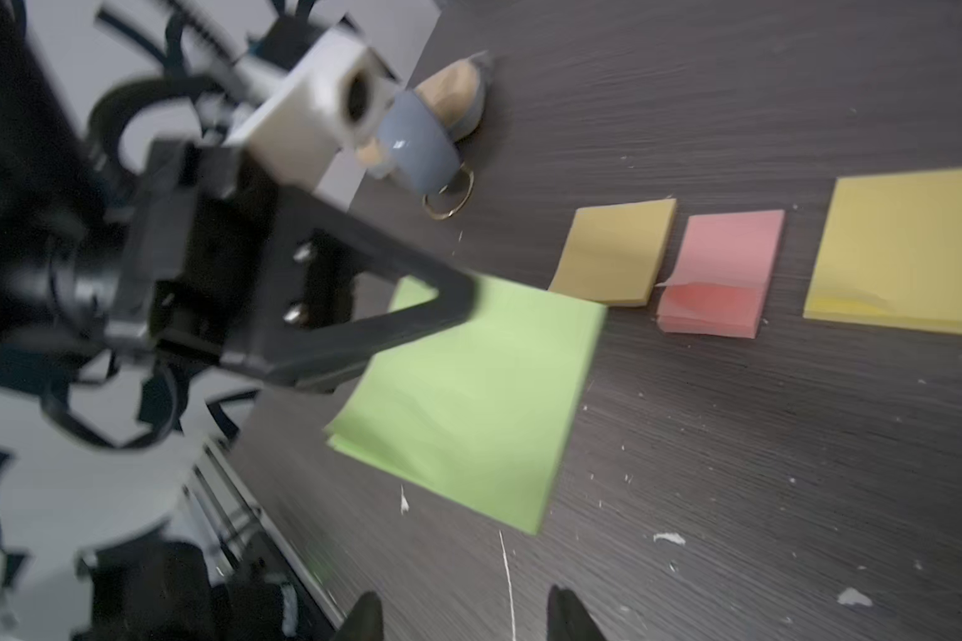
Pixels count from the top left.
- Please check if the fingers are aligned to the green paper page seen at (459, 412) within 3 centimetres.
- yes
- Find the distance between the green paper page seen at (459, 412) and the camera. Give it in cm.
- 14 centimetres
